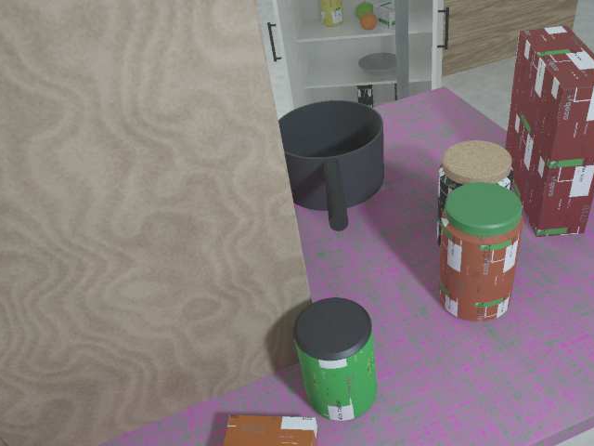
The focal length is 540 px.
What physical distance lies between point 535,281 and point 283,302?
12.66 inches

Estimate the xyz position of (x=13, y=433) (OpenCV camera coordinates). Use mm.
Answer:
(-266, 197, 515)

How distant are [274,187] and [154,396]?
0.260 meters

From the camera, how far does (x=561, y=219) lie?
26.89 inches

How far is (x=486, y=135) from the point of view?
90.5 cm

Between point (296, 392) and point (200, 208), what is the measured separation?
24.8cm

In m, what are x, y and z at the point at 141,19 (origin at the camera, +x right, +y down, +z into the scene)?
(-0.099, -0.130, 0.348)

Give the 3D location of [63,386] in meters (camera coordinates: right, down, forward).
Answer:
(-0.215, 0.151, 0.504)

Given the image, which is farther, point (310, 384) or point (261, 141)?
point (310, 384)

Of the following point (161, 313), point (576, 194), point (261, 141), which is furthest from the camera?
point (576, 194)

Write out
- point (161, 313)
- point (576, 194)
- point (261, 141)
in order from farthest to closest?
1. point (576, 194)
2. point (161, 313)
3. point (261, 141)

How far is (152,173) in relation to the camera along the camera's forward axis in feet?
1.353

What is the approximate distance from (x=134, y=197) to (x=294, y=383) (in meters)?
0.285

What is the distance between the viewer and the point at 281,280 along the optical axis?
525 millimetres

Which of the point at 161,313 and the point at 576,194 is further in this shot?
the point at 576,194

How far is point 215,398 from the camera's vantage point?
1.932 feet

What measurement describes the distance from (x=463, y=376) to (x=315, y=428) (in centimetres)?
16.8

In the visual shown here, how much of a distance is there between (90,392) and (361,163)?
0.452m

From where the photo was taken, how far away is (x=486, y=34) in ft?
8.405

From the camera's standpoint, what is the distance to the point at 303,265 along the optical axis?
0.523 m

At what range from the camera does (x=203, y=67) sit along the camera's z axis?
0.380 meters

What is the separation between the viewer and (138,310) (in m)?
0.484
